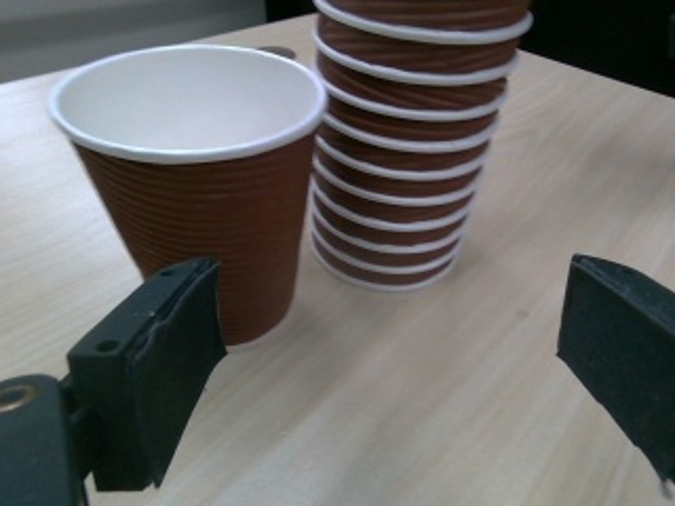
Which is at a greater distance from the camera, the single brown paper cup at [195, 178] or the spot at [114, 405]? Tell me briefly.
the single brown paper cup at [195, 178]
The spot at [211, 57] — depth (mm)? Answer in a sentence.
The depth is 188 mm.
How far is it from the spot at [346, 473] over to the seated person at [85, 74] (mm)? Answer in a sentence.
I can't spot any seated person.
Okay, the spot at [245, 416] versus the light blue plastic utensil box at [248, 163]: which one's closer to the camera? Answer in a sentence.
The camera can't see the light blue plastic utensil box from here.
